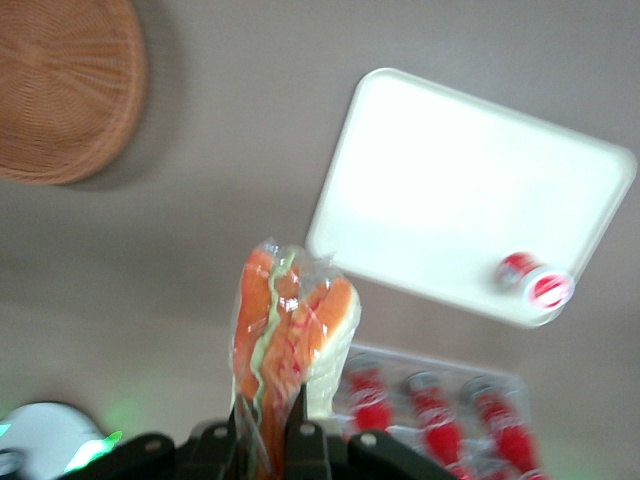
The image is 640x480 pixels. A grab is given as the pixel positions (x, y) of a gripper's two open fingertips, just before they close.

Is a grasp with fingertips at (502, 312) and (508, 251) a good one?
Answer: No

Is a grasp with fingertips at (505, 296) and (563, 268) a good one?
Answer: Yes

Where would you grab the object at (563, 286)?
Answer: [[514, 302], [555, 260]]

